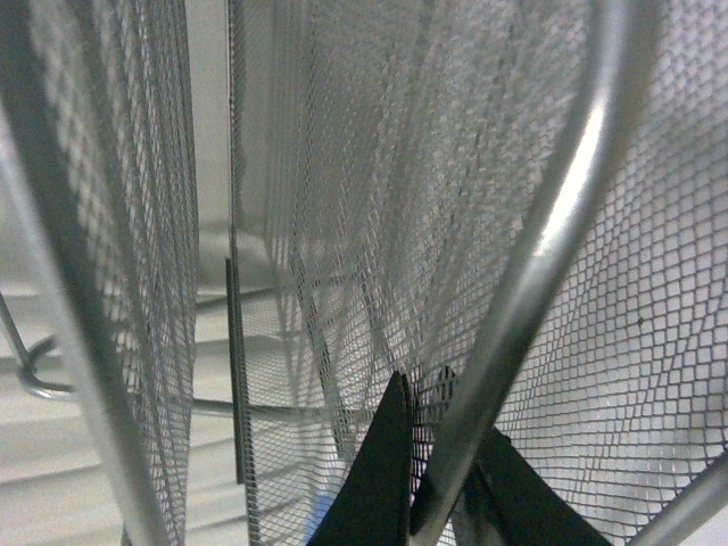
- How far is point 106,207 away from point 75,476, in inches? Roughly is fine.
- Close to 21 inches.
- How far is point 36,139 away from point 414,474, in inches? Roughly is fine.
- Close to 3 inches.
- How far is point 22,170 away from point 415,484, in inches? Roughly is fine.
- Close to 3 inches.
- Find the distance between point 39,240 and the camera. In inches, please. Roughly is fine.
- Approximately 3 inches.
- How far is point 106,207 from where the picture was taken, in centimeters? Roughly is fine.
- Depth: 11 centimeters.
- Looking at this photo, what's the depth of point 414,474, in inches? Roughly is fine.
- 3 inches.
